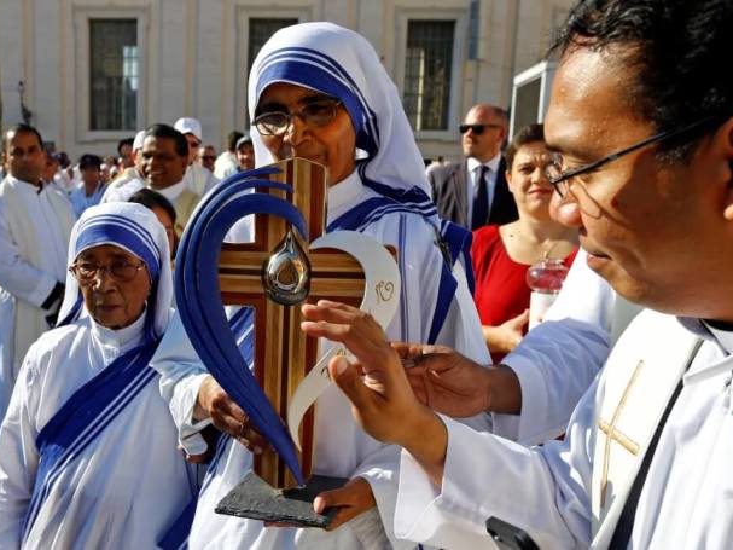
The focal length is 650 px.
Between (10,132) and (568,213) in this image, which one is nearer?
(568,213)

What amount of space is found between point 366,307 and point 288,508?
1.41 feet

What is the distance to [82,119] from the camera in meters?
19.9

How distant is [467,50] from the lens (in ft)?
60.8

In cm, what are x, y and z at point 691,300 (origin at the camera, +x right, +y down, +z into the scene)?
(45, 3, 90)

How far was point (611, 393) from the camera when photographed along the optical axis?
1233 mm

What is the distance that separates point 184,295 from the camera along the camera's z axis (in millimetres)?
1272

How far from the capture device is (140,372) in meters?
2.14

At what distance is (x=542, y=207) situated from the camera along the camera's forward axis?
9.10 ft

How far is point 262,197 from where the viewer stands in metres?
1.28

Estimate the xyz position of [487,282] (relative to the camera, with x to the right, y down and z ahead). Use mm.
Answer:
(533, 32, 2876)

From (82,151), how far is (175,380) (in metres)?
20.4

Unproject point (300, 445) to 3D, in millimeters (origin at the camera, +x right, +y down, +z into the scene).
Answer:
(-143, 366, 1393)

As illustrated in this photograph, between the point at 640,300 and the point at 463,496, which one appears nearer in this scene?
the point at 640,300

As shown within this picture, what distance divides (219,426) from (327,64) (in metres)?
0.88

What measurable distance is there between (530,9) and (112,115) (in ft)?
42.3

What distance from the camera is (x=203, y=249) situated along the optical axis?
1.27 meters

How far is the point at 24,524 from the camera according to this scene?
2074mm

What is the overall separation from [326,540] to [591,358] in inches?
32.7

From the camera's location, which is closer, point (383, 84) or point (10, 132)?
point (383, 84)

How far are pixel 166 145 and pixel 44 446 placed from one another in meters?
2.85

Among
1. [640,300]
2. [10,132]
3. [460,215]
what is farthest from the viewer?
[460,215]

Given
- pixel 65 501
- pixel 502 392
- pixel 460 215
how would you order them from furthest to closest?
pixel 460 215, pixel 65 501, pixel 502 392
